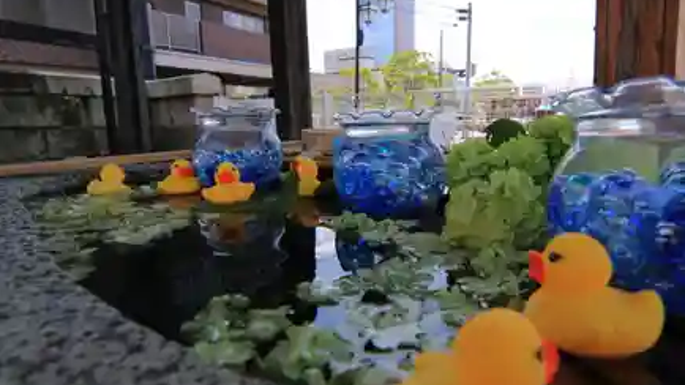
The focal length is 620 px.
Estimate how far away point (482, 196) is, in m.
0.481
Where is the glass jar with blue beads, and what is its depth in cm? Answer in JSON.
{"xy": [389, 163], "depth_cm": 63.6}
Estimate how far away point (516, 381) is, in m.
0.257
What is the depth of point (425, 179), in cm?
64.6
